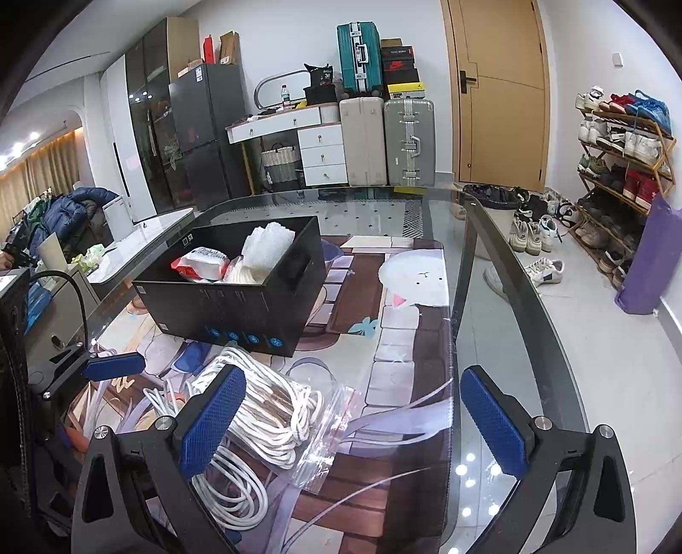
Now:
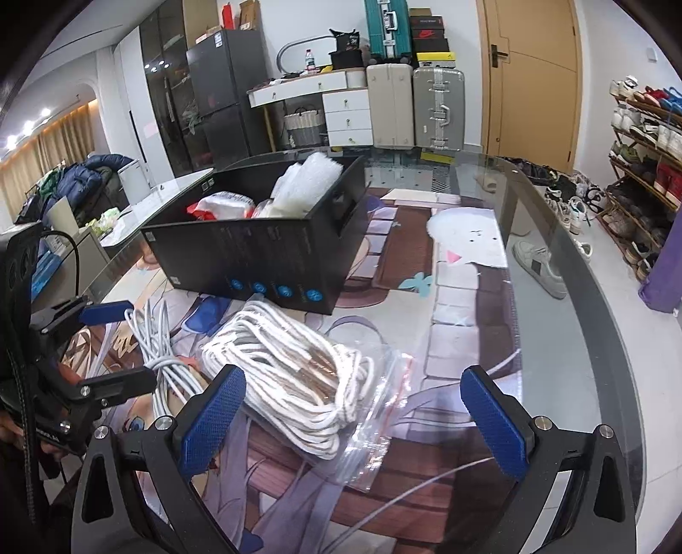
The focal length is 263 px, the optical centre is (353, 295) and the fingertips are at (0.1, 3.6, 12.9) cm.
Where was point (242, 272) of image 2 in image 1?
[218, 324]
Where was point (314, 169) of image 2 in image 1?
[272, 237]
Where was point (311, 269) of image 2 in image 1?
[270, 323]
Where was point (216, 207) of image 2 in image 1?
[196, 263]
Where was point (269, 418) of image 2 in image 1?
[242, 438]
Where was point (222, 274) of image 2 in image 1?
[202, 324]
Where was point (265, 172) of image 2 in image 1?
[236, 231]
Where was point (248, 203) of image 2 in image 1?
[223, 259]
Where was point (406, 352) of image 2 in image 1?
[350, 386]
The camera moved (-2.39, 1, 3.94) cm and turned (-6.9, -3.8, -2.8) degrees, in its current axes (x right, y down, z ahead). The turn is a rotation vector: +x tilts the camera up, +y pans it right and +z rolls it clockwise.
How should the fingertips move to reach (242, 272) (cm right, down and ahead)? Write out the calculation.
Match in image 1: (218, 324)
Lens distortion: too large to triangulate
Estimated depth ≈ 17.3 cm
Right of the camera ≈ -7.8 cm
Down from the camera ≈ -1.6 cm
From the fingertips = (right, down, depth) - fingertips = (-7.8, -1.6, 17.3) - (0.1, 3.6, 12.9) = (-7.9, -5.2, 4.4) cm
Would the fingertips close on that exact spot? no
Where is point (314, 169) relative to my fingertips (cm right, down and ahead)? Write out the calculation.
Match in image 1: (272, 237)
Lens distortion: too large to triangulate
Estimated depth ≈ 16.3 cm
Right of the camera ≈ -2.6 cm
Down from the camera ≈ -8.6 cm
From the fingertips = (right, down, depth) - fingertips = (-2.6, -8.6, 16.3) - (0.1, 3.6, 12.9) = (-2.7, -12.2, 3.4) cm
Would the fingertips close on that exact spot? no
